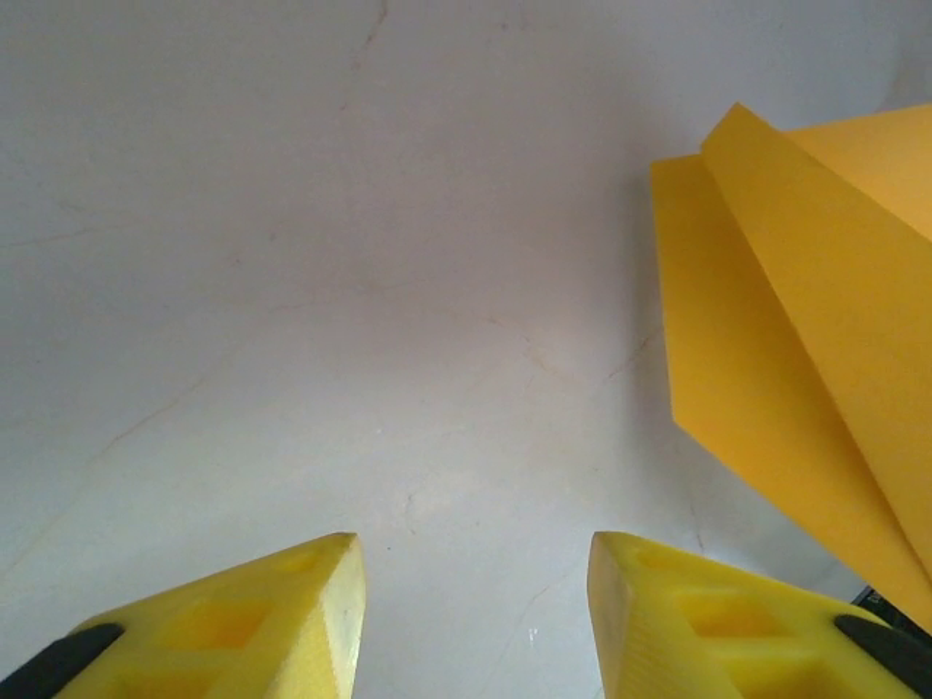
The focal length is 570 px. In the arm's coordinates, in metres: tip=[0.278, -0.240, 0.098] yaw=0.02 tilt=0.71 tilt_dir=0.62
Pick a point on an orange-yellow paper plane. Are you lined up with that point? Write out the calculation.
Orange-yellow paper plane: at (794, 236)
Where the gripper would land, going straight down: (304, 456)
Error right in the picture ≈ 0.130 m
Error up in the picture ≈ 0.061 m
Picture right, in the arm's axes = (cos(yaw), sin(yaw)) = (cos(0.02), sin(0.02)) = (1.000, 0.020)
Picture up, in the arm's axes = (-sin(yaw), cos(yaw)) = (-0.020, 1.000)
Move = error right × picture right + error up × picture up = 0.130 × (1.000, 0.020) + 0.061 × (-0.020, 1.000) = (0.129, 0.064) m
Goal = tip + move = (0.278, -0.240) + (0.129, 0.064) = (0.407, -0.176) m
Length of the move = √(0.129² + 0.064²) = 0.144 m
Lined up (within 0.02 m)? 0.144 ≥ 0.02, so no
